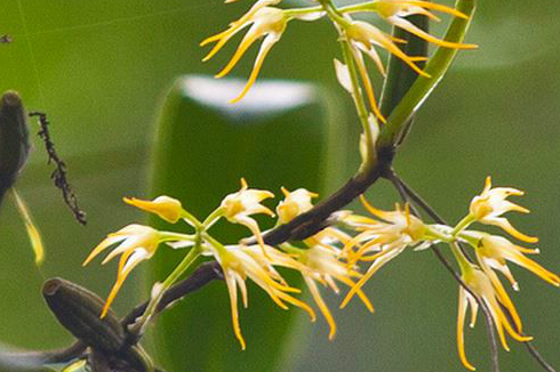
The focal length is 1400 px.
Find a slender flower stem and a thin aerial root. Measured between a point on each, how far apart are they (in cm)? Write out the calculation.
Slender flower stem: pixel (358, 95), depth: about 16.1 cm
Thin aerial root: pixel (494, 362), depth: about 16.6 cm
Offset in the image plane: about 3.5 cm
Depth offset = 16.6 - 16.1 = 0.5 cm
Straight-line distance = sqrt(offset in the image plane^2 + depth offset^2) = sqrt(3.5^2 + 0.5^2) = 3.5 cm
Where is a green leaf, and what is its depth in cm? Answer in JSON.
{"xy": [200, 183], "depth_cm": 21.9}
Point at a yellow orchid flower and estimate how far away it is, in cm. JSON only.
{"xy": [383, 239], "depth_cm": 16.5}
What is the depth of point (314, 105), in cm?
22.0
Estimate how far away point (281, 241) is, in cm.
16.6
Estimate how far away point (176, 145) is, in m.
0.218
